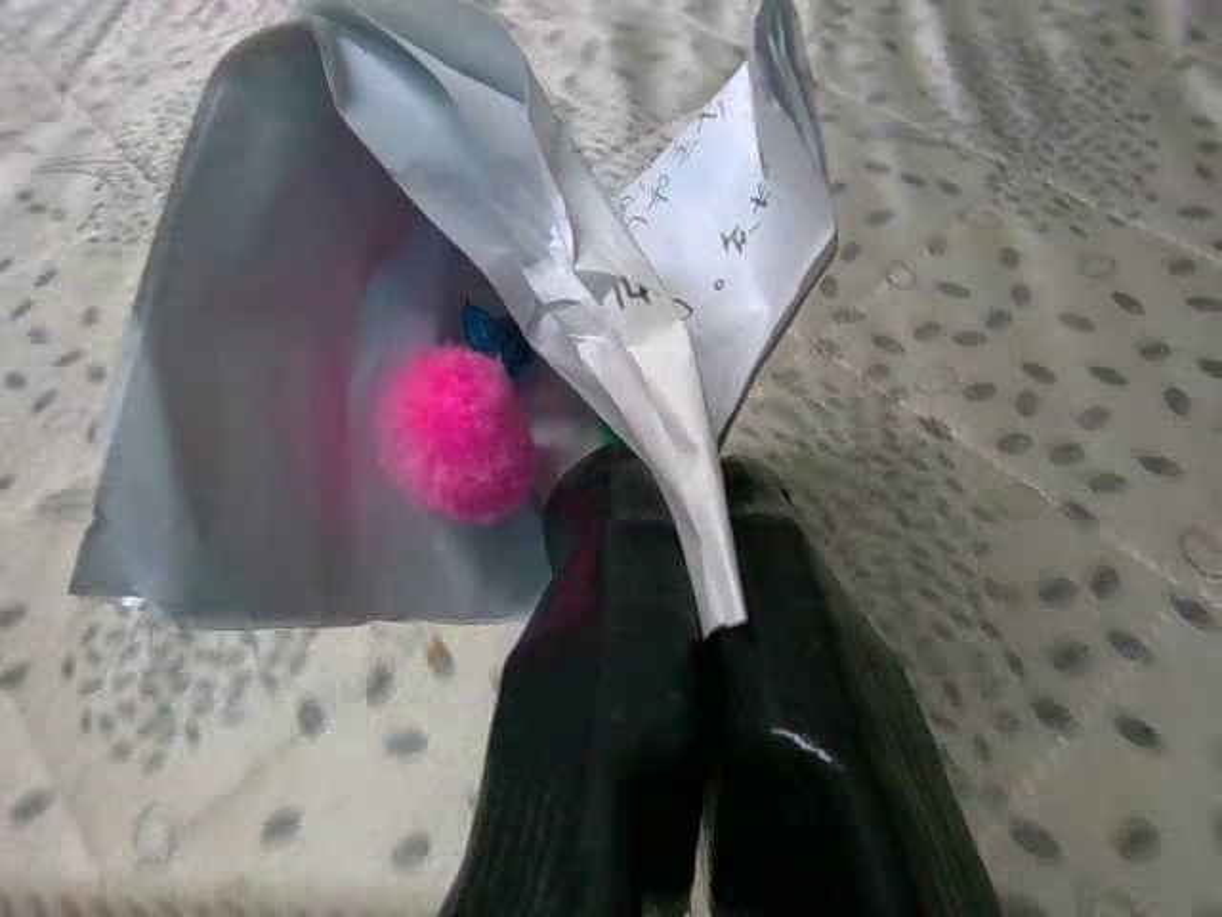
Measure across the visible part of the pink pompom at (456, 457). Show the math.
Actual span ≈ 2.3 cm
Endpoints: (456, 346), (456, 520)
Span in the image = 520 - 346 = 174 px
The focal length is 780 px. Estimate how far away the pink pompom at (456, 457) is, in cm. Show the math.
Distance = focal length · actual span / span in the image = 780 · 2.3 / 174 = 10.3 cm
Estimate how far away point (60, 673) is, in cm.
17.1
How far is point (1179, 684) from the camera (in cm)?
14.9
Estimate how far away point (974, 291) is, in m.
0.210
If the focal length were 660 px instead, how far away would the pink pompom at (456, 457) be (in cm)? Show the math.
Distance = focal length · actual span / span in the image = 660 · 2.3 / 174 = 8.7 cm
